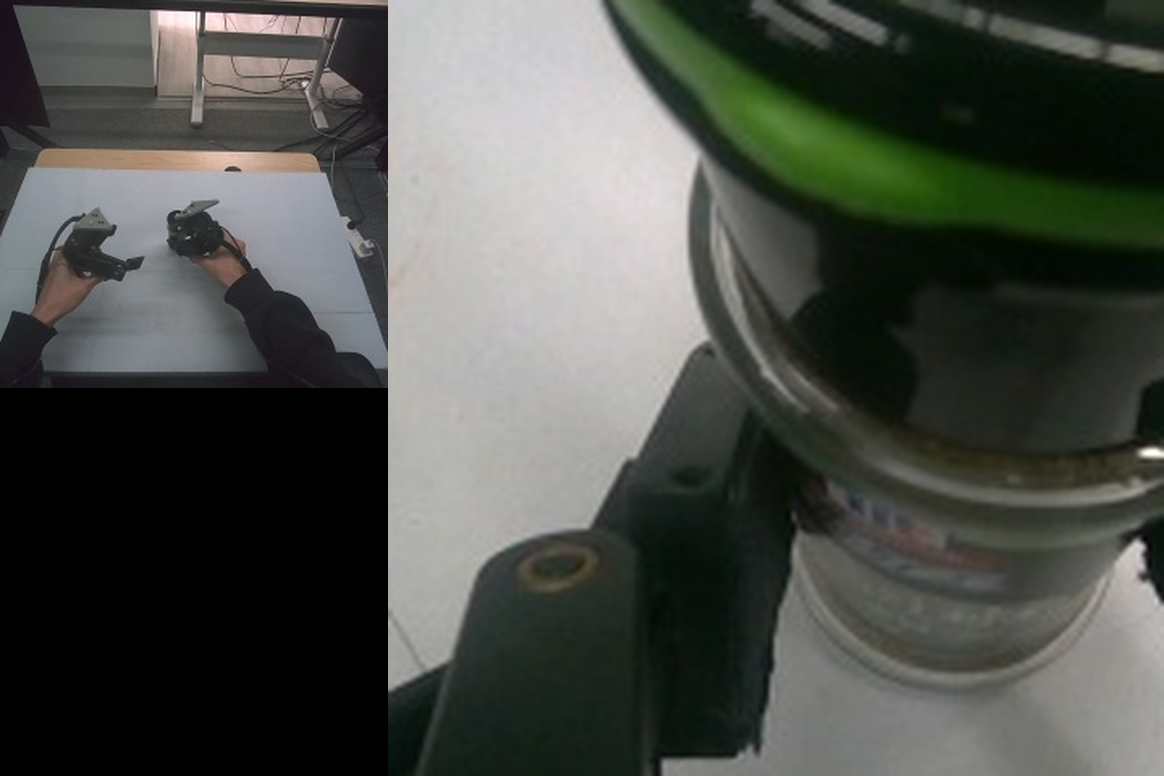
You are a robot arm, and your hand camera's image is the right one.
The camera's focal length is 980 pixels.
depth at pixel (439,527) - 13.8 centimetres.
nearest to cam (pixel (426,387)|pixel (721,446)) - Pixel (721,446).
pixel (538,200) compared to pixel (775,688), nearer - Pixel (775,688).
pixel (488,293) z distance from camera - 15.3 centimetres.
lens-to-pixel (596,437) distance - 14.1 centimetres.
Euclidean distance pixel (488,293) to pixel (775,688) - 7.4 centimetres.
